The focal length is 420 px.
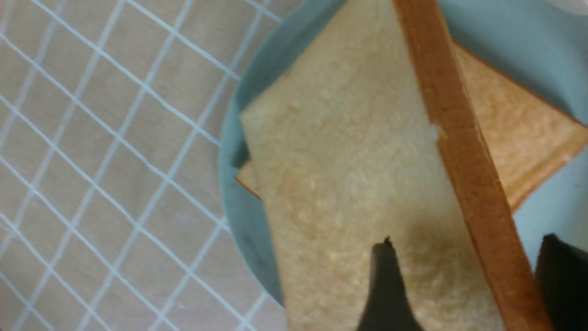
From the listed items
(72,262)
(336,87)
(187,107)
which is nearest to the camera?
(336,87)

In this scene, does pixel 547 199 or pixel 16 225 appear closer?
pixel 547 199

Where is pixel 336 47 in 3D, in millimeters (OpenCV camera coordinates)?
(12, -45, 148)

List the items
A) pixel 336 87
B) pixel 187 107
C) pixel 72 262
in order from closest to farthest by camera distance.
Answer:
1. pixel 336 87
2. pixel 187 107
3. pixel 72 262

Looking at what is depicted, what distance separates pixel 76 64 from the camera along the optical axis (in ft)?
1.006

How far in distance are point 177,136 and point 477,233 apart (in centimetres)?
21.6

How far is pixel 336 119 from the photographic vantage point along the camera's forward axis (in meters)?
0.152

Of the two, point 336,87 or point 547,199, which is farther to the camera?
point 547,199

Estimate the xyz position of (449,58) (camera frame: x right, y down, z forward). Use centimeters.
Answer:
(3.9, -3.1, 11.2)

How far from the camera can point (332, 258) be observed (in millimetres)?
161

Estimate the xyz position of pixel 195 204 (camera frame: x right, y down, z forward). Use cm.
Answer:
(-6.9, 2.1, 27.0)

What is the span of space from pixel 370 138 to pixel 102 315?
10.49 inches

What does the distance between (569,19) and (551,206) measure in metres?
0.079

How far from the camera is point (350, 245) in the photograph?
15.3cm

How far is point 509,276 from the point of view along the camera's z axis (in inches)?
3.85

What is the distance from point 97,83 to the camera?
0.982ft

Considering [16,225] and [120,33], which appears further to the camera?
[16,225]

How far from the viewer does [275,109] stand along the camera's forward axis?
0.180 m

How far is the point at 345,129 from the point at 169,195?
0.554ft

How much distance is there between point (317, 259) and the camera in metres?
0.168

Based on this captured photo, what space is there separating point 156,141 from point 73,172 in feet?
0.271

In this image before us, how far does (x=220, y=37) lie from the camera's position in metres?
0.256

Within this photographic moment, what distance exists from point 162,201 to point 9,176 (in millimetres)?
158
